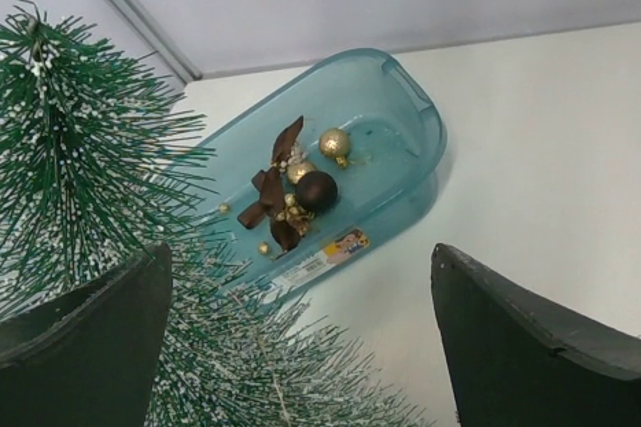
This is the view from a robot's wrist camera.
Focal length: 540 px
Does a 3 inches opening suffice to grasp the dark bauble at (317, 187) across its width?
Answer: Yes.
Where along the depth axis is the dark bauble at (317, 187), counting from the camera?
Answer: Roughly 23.0 inches.
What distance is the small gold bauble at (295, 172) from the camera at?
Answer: I'd estimate 24.6 inches.
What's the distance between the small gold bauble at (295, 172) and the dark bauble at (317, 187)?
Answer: Estimated: 2.0 inches.
